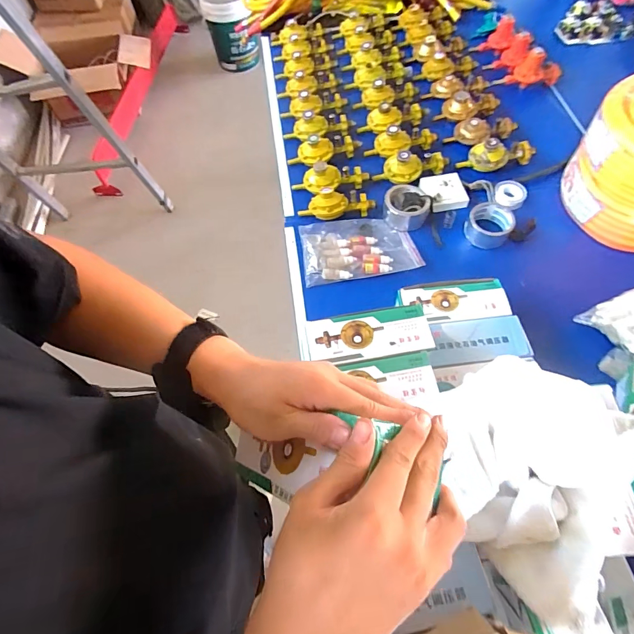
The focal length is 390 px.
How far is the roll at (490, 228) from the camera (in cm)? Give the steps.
Opposite edges: (464, 226), (515, 226)
Physical size ≈ 10.9 cm
Size in pixels = 515 - 464 = 51 px
Distance from the camera = focal length × physical size / size in pixels = 390 × 10.9 / 51 = 83.4 cm
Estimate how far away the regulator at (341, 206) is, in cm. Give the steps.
Opposite edges: (308, 205), (375, 205)
Physical size ≈ 14.6 cm
Size in pixels = 375 - 308 = 67 px
Distance from the camera = focal length × physical size / size in pixels = 390 × 14.6 / 67 = 85.0 cm
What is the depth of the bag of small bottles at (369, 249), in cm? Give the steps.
Opposite edges: (302, 259), (412, 240)
Physical size ≈ 23.4 cm
Size in pixels = √((412 - 302)² + (259 - 240)²) = 112 px
Distance from the camera = focal length × physical size / size in pixels = 390 × 23.4 / 112 = 81.5 cm
